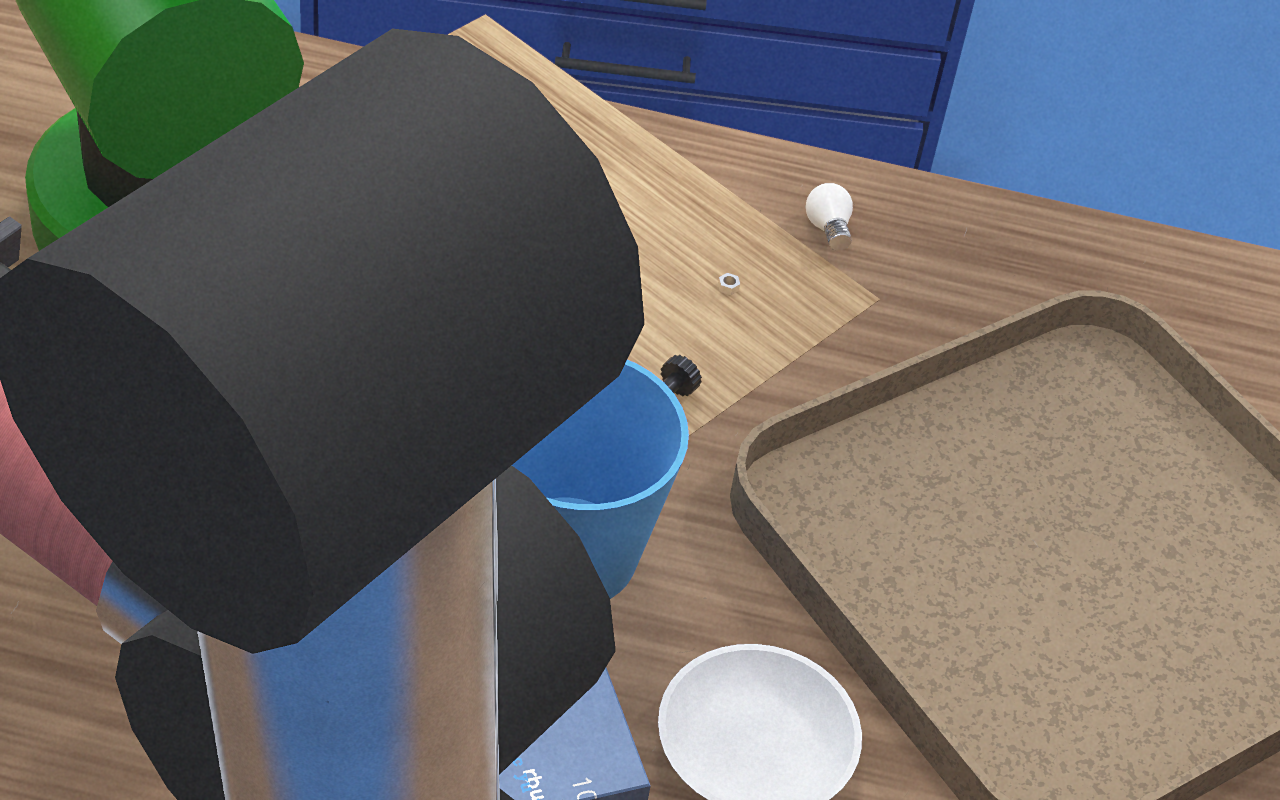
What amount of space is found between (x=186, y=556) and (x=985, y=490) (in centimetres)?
60.1

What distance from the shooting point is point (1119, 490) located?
1.022 m

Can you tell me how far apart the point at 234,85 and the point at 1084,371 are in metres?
0.427

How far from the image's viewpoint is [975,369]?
1.066 m

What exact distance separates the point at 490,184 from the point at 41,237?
0.631 m

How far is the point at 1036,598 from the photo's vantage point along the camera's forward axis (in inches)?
38.34

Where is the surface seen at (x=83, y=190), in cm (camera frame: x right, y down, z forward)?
(-26.3, -9.9, 104.2)

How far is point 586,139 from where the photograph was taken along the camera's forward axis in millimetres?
1155

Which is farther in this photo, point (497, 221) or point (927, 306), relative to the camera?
point (927, 306)

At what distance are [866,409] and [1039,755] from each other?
0.198 metres

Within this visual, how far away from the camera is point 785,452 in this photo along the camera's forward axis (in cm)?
101.7

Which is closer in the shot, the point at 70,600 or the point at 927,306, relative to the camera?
the point at 70,600

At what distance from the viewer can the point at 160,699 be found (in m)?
0.613

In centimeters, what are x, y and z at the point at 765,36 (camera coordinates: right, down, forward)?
(13.0, -37.7, 228.0)

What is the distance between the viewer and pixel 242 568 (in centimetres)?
45.5

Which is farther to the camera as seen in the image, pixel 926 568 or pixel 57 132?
pixel 57 132

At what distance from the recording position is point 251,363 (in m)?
0.424
